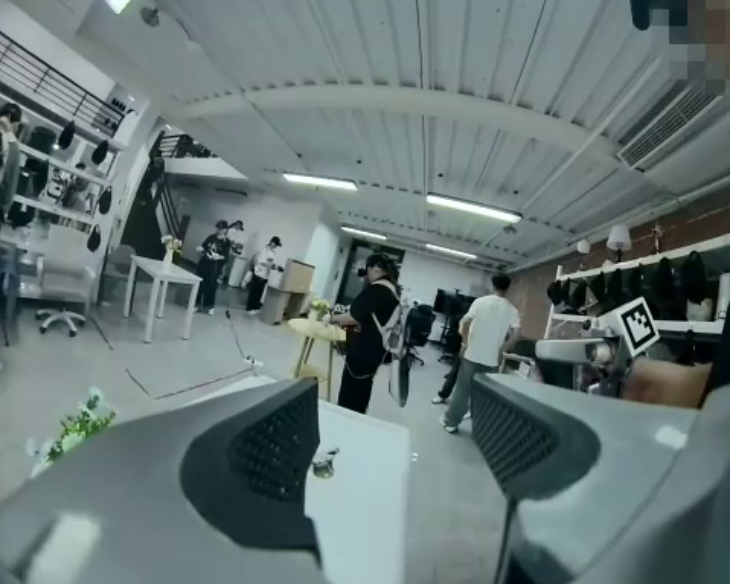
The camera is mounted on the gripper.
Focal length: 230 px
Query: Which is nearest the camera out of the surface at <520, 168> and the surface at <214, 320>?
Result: surface at <520, 168>
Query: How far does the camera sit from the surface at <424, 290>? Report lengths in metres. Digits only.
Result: 4.48
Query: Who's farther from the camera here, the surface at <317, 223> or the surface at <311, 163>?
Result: surface at <317, 223>
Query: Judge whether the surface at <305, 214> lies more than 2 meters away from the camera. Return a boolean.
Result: True
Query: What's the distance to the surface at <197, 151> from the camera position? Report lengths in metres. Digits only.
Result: 4.42
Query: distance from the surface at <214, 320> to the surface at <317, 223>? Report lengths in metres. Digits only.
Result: 2.52
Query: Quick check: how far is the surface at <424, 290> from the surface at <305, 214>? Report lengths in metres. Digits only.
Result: 2.82
